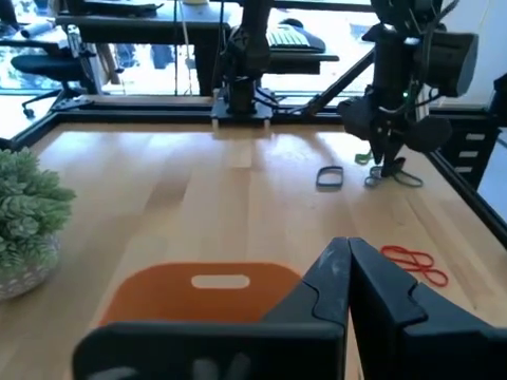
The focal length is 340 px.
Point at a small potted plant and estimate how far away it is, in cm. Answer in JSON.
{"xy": [17, 200], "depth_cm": 27.9}
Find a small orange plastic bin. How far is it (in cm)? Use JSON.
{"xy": [157, 296], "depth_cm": 27.1}
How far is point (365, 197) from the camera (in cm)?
51.3
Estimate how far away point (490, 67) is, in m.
3.200
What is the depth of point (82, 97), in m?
0.759
